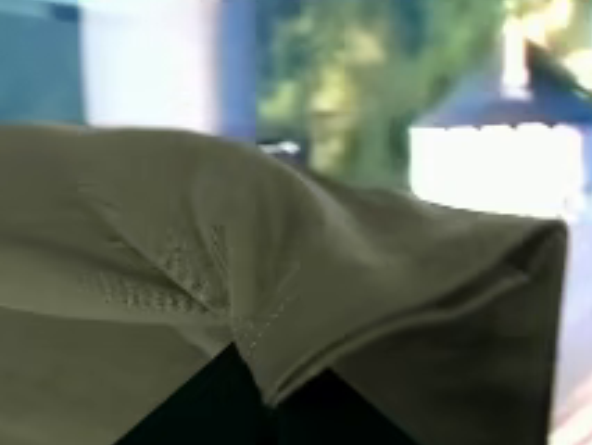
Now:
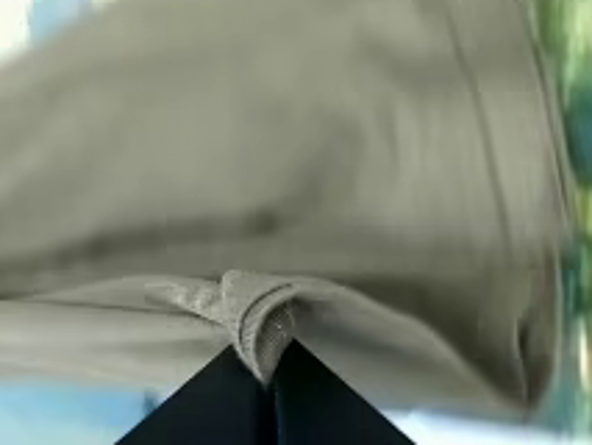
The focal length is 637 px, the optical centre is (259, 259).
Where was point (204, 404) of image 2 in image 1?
on the gripper
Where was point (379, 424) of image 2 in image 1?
on the gripper
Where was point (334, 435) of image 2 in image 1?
on the gripper
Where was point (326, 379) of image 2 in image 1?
on the gripper
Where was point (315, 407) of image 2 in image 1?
on the gripper
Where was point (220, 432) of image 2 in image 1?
on the gripper
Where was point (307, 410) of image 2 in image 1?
on the gripper
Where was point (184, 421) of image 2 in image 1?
on the gripper
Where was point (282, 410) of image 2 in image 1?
on the gripper
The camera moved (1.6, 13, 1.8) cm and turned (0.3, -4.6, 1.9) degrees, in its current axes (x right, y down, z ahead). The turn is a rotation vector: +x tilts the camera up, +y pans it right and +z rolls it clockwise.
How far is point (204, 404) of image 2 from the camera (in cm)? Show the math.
In image 1: it moves with the camera, so can't triangulate
Estimated depth ≈ 14.0 cm
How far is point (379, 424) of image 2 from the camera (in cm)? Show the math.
In image 1: it moves with the camera, so can't triangulate
Estimated depth ≈ 13.2 cm
